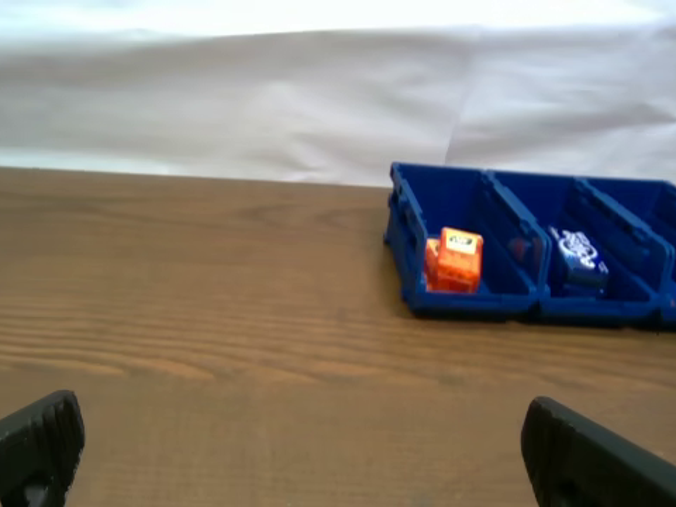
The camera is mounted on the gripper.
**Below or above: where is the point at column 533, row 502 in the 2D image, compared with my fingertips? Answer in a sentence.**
In the 2D image, the point at column 533, row 502 is below the fingertips.

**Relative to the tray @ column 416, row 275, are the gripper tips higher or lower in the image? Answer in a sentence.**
The gripper tips are lower in the image.

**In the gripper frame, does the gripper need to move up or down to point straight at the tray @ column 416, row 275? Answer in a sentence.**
Move the gripper down.

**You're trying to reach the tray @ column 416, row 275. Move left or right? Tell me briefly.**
right

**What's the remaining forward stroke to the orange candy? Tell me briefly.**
285 mm ahead.

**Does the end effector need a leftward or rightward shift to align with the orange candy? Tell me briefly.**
My answer: right.

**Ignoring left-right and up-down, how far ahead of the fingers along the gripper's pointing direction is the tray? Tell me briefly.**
Around 272 mm forward.

